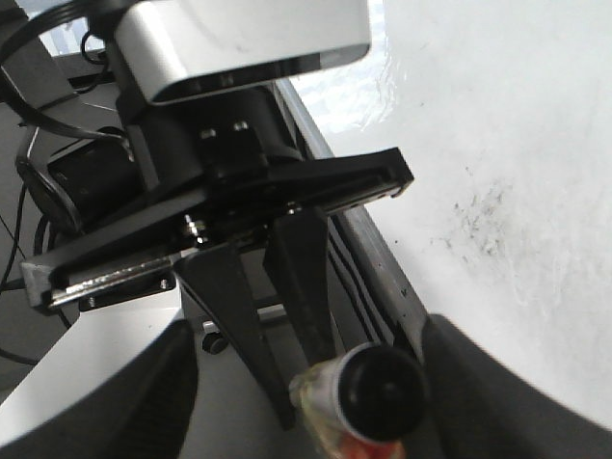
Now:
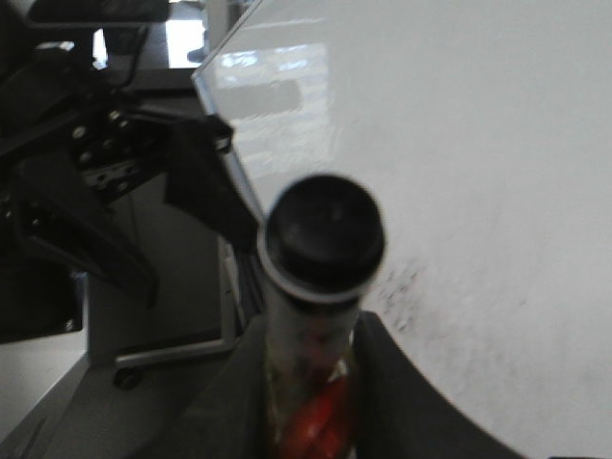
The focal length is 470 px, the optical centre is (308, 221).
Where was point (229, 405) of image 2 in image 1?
on the gripper
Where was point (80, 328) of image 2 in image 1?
[174, 286]
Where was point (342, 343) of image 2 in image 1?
on the gripper
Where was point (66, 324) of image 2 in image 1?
[160, 283]
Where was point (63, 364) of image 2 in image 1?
[163, 317]
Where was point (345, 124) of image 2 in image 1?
[409, 56]
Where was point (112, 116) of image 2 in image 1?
moved
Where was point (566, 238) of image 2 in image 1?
out of view
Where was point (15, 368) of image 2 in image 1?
[122, 324]
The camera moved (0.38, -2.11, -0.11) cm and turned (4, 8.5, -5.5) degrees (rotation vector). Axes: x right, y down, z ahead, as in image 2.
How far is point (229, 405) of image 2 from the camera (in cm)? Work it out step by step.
In image 1: it moves with the camera, so can't triangulate
Depth by eye: about 7.6 cm
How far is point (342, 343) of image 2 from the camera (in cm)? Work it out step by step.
In image 1: it moves with the camera, so can't triangulate
Depth by eye: about 8.5 cm
